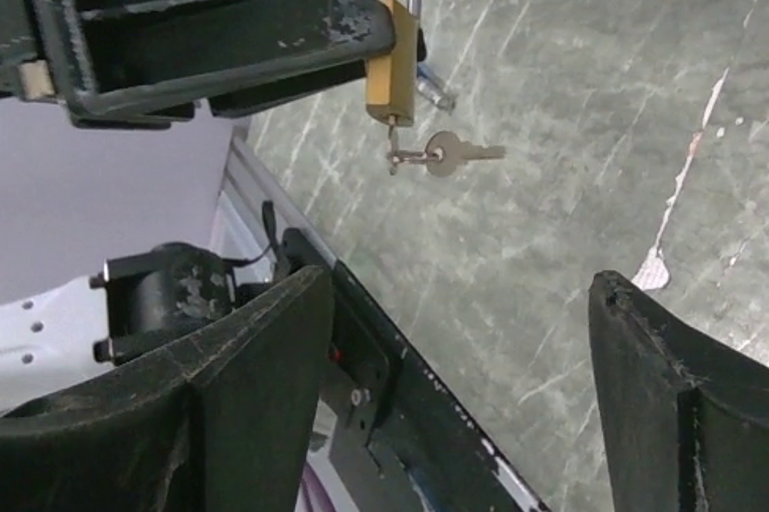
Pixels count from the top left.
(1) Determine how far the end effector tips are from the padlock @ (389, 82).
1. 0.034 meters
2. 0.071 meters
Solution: 2
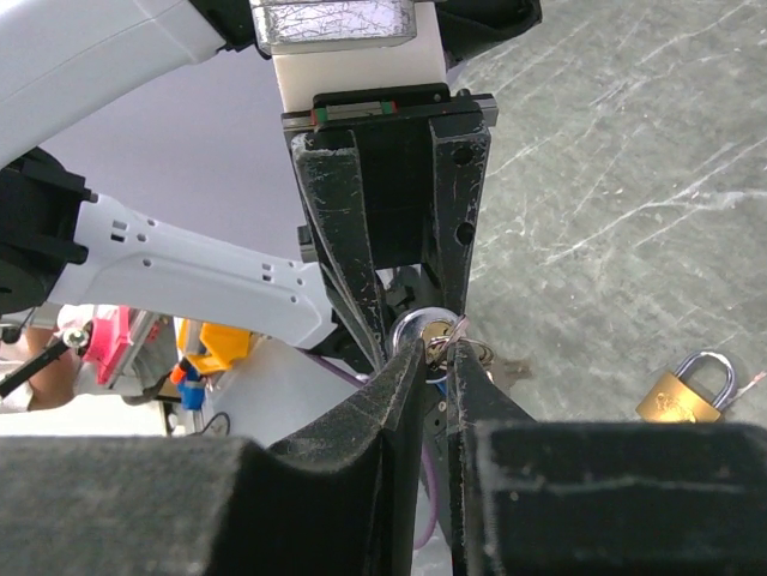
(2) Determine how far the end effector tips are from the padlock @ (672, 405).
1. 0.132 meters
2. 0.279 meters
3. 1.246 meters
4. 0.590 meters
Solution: 2
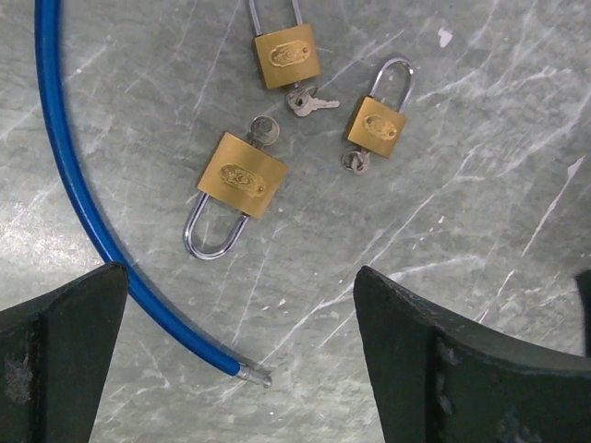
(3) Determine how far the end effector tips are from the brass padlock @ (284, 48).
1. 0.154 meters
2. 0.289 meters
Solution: 1
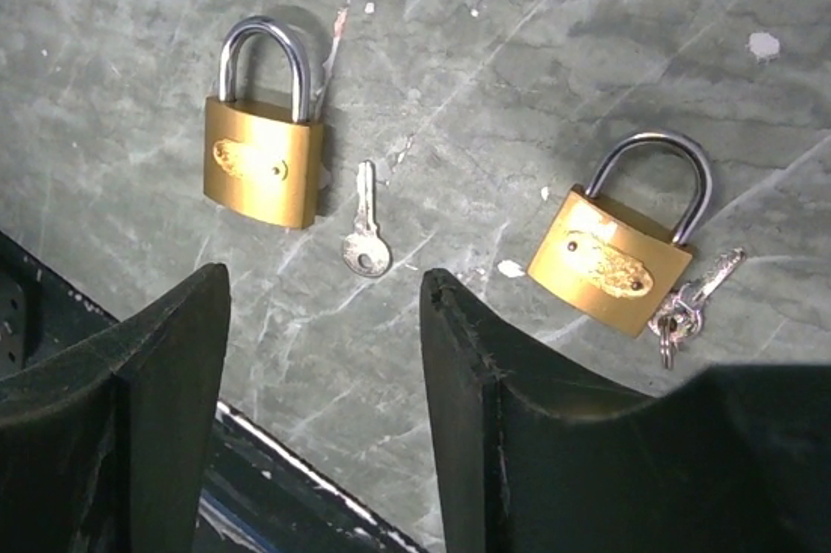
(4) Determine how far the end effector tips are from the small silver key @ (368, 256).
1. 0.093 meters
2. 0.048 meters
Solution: 1
